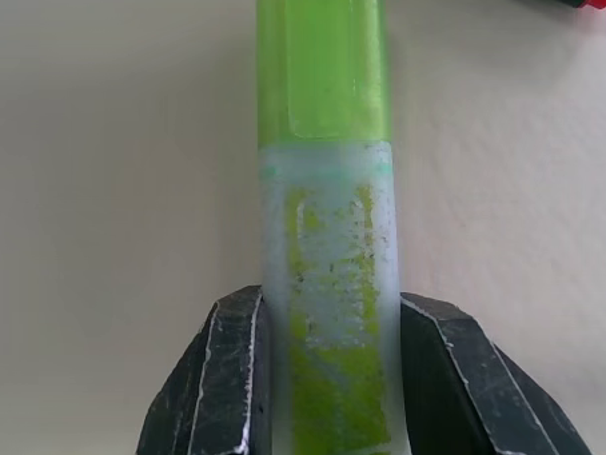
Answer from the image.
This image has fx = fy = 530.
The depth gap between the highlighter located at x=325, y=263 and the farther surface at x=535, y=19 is two centimetres.
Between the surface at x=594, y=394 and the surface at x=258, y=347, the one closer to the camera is the surface at x=258, y=347.
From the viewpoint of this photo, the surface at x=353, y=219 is nine centimetres away.
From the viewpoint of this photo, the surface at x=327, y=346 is nine centimetres away.
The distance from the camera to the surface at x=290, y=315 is nine centimetres.
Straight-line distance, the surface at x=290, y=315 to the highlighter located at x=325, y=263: one centimetre.
